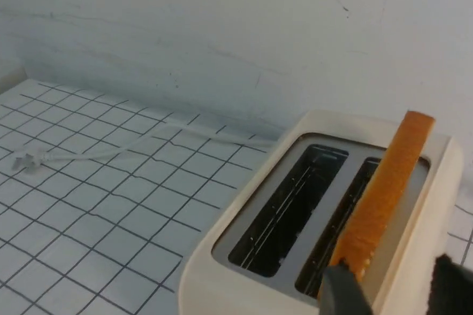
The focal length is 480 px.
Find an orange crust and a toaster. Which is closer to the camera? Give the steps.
Orange crust: pixel (372, 214), depth ~ 24.0 cm
Toaster: pixel (258, 259), depth ~ 30.3 cm
Comparison: 24.0 < 30.3
Answer: orange crust
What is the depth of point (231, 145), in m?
0.701
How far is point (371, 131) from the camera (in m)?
0.380
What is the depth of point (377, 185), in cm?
25.5
